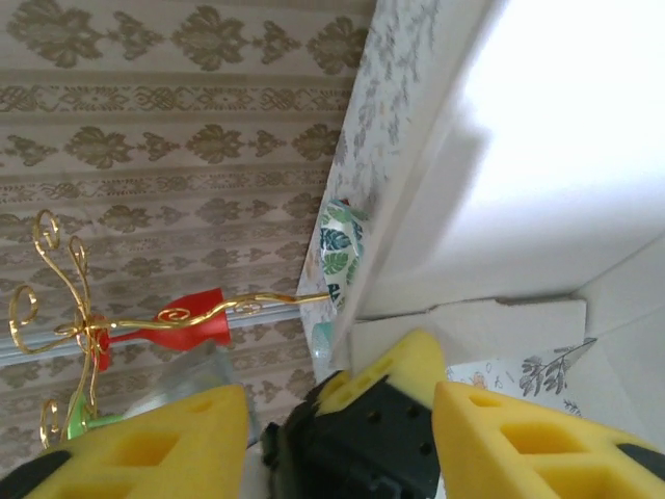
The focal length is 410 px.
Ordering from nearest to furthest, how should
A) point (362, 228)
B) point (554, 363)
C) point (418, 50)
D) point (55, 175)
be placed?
point (554, 363) < point (418, 50) < point (362, 228) < point (55, 175)

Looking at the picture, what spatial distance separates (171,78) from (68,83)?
0.100m

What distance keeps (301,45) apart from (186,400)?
429 millimetres

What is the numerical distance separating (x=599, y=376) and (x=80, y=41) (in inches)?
19.15

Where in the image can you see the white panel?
(520,177)

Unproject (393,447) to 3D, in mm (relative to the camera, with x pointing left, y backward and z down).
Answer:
(-24, -167, 82)

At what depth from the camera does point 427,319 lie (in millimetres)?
198

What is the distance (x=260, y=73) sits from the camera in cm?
44.9

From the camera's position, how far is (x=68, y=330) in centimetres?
41.6

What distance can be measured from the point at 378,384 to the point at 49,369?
88.7cm

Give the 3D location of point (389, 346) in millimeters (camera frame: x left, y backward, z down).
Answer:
(-26, -198, 48)

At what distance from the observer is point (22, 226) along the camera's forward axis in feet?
1.812

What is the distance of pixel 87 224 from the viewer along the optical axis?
58.4cm

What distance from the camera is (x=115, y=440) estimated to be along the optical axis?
0.068m

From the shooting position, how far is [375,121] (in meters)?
0.428

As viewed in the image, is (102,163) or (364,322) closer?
(364,322)

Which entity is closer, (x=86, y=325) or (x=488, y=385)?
(x=488, y=385)

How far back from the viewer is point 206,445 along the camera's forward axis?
2.63 inches
